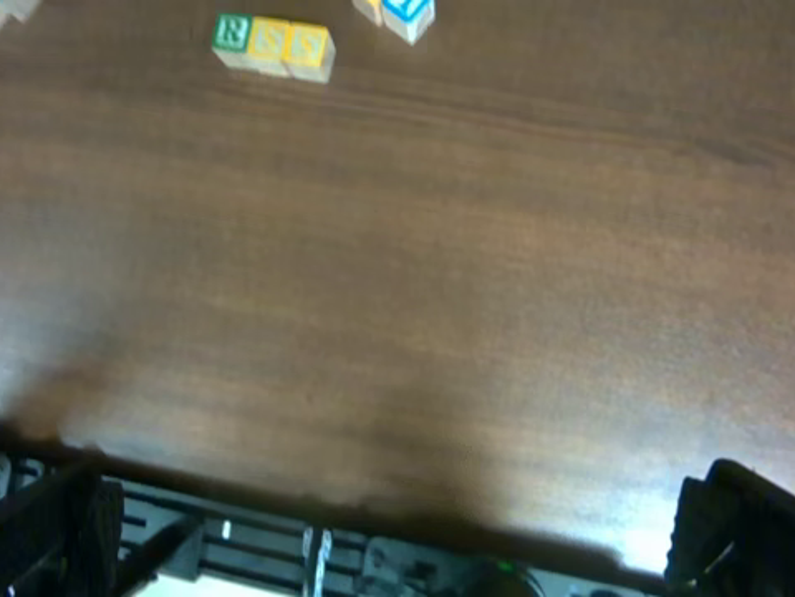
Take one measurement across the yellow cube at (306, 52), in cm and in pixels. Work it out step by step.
True size ≈ 3.6 cm
Edge pixels: (287, 49), (333, 56)
Apparent size = √((333 − 287)² + (56 − 49)²) = 47 px
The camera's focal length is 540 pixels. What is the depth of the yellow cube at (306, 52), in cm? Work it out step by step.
Depth = focal length × true size ÷ apparent size = 540 × 3.6 ÷ 47 = 41.4 cm
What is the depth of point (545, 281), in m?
0.413
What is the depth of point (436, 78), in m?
0.431
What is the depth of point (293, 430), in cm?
43.3
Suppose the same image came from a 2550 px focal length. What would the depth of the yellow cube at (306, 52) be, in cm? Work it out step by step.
Depth = focal length × true size ÷ apparent size = 2550 × 3.6 ÷ 47 = 195.3 cm
